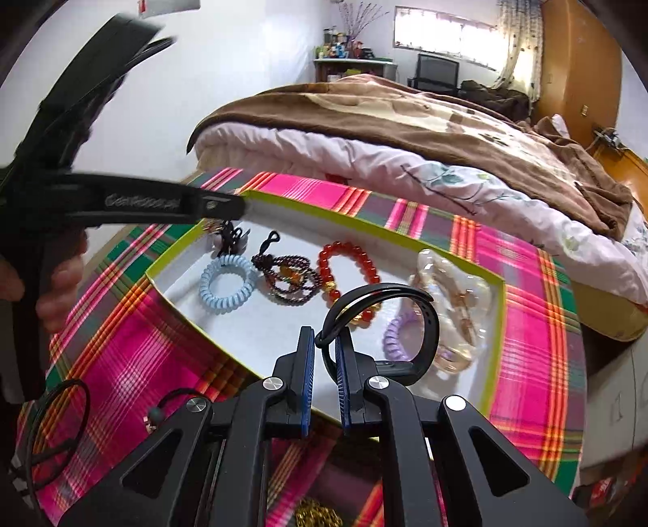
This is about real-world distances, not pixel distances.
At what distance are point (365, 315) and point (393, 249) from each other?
2.63 inches

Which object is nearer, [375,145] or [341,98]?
[375,145]

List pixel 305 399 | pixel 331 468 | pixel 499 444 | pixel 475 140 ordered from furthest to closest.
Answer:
pixel 475 140, pixel 331 468, pixel 305 399, pixel 499 444

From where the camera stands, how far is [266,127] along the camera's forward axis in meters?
0.61

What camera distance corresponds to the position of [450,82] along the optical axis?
64.27 inches

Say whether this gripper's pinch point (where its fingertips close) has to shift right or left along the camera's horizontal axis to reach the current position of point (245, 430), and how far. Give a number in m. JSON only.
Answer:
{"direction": "left", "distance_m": 0.021}

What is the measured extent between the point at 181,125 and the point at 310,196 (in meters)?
1.37

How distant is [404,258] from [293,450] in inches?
6.90

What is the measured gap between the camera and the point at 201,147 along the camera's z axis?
0.69 metres

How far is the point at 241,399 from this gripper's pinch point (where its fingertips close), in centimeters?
6.9

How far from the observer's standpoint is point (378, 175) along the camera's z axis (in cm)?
51.7

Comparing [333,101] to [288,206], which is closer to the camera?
[288,206]

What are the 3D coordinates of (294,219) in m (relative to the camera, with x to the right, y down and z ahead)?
(-0.028, -0.054, 0.253)

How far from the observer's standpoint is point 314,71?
1884 mm

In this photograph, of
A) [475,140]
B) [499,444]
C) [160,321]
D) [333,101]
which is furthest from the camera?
[333,101]

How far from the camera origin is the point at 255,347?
174mm

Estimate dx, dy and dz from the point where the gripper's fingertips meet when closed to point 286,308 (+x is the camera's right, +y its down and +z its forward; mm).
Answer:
(-29, -8, 66)

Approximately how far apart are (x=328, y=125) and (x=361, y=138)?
0.359ft

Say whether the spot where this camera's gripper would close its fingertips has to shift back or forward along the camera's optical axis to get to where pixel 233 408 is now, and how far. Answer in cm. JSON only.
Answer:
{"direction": "back", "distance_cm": 6.4}

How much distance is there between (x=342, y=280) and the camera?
0.21 m

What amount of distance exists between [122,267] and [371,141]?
1.939 ft

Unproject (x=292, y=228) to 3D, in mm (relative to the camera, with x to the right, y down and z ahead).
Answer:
(-31, -46, 256)

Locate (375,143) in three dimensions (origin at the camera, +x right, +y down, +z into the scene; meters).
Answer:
(0.134, -0.323, 0.556)

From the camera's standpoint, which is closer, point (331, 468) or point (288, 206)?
point (331, 468)

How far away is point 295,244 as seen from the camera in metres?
0.24

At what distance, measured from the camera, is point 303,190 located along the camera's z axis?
1.035ft

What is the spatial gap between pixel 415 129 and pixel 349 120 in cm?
21.1
